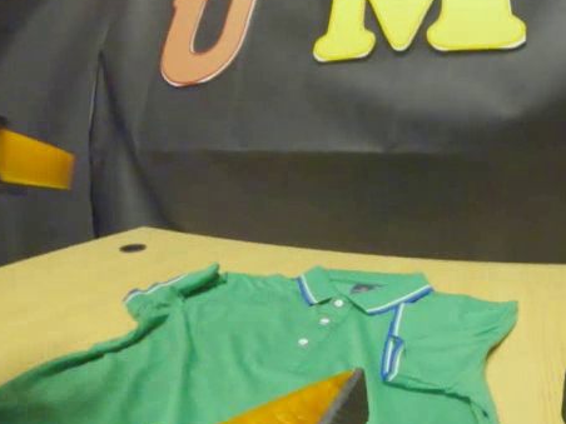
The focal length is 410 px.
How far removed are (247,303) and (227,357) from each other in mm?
117

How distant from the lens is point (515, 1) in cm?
42.0

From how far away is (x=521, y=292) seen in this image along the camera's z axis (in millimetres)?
405

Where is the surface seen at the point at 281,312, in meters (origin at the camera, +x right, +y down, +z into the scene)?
(-0.009, 0.123, 0.438)

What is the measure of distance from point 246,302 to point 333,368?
178mm

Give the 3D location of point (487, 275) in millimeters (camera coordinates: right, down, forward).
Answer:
(265, 100, 473)

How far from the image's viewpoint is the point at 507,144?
45.7cm

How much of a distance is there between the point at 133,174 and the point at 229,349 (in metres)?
0.688

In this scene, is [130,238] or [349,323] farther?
[130,238]

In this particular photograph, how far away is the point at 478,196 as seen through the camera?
1.649 feet

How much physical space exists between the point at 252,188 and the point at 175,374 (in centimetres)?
44.1

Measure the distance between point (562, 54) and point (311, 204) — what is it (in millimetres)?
459

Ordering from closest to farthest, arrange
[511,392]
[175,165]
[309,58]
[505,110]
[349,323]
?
[511,392]
[349,323]
[505,110]
[309,58]
[175,165]

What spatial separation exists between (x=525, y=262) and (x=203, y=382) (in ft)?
1.530

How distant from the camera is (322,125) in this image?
61.5 centimetres

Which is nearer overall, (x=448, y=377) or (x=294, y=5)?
(x=448, y=377)

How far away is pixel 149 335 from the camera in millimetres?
404

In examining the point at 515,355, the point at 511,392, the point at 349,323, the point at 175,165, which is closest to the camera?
the point at 511,392

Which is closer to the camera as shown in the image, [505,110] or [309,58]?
[505,110]

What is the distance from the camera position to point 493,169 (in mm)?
478

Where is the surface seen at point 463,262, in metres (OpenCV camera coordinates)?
(0.259, 0.085, 0.534)

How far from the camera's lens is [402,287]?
0.454 meters

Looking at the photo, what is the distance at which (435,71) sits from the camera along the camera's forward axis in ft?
1.651
